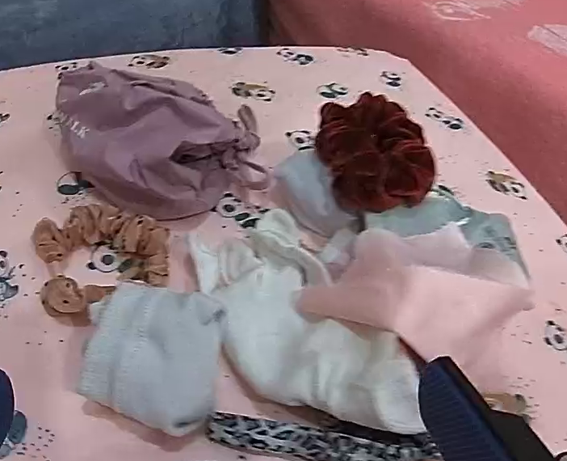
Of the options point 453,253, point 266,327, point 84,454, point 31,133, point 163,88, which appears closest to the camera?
point 84,454

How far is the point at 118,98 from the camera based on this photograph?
26.1 cm

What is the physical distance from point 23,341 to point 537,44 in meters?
0.559

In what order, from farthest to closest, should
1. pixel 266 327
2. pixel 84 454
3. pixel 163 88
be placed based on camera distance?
pixel 163 88, pixel 266 327, pixel 84 454

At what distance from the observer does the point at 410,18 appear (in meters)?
0.520

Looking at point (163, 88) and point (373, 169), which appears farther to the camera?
point (163, 88)

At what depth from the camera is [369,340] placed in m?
0.196

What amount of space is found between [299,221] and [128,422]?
152mm

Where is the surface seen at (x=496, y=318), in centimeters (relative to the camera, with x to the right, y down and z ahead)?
(9.7, 3.9, 20.9)

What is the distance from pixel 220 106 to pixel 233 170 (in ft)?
0.273

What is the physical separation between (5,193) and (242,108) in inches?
6.88

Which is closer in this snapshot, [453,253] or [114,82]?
[453,253]

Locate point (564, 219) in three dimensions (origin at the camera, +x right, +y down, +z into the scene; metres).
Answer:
(0.303, -0.010, 0.472)

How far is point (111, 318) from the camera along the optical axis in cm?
18.6

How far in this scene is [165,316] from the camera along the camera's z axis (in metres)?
0.187

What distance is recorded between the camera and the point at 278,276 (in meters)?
0.244

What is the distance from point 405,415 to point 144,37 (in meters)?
0.564

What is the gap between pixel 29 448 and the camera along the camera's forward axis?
176mm

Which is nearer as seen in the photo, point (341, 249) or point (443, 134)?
point (341, 249)

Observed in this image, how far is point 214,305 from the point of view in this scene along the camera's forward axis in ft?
0.642

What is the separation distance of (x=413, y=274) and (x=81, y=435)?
6.13 inches

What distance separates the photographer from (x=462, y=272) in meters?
0.226

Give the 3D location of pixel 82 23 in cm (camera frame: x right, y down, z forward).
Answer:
(-23.4, -24.8, 52.3)
